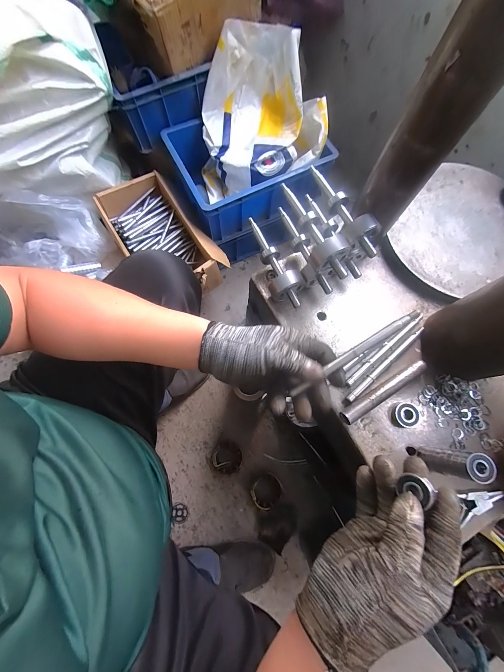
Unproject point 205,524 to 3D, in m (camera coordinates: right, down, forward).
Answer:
(-0.126, 0.509, 0.700)

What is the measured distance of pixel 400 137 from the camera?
0.287m

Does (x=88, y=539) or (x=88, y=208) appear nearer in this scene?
(x=88, y=539)

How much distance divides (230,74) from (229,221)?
13.38 inches

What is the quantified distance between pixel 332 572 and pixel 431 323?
347 millimetres

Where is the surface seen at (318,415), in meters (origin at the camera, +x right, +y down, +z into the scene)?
(0.185, 0.224, 0.747)

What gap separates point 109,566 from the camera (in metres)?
0.262

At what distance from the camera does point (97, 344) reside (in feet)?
1.064

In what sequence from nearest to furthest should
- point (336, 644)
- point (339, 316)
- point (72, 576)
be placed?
1. point (336, 644)
2. point (72, 576)
3. point (339, 316)

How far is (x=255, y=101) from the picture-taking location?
2.529ft

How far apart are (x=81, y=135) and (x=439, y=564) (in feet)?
3.191

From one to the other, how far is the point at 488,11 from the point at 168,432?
0.863 m

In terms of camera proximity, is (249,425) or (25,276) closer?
(25,276)

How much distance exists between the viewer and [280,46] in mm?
684

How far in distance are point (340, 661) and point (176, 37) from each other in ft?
3.308

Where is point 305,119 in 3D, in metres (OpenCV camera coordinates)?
(0.137, -0.561, 0.716)

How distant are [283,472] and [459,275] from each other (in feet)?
2.037

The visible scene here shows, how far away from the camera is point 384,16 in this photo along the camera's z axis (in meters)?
0.785

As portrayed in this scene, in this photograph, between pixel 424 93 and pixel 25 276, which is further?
pixel 25 276

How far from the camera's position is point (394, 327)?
0.294 metres

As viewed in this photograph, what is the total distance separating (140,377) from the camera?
40.8 centimetres

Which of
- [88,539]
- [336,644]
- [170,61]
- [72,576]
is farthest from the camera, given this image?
[170,61]

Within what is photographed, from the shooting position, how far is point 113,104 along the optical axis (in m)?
0.648
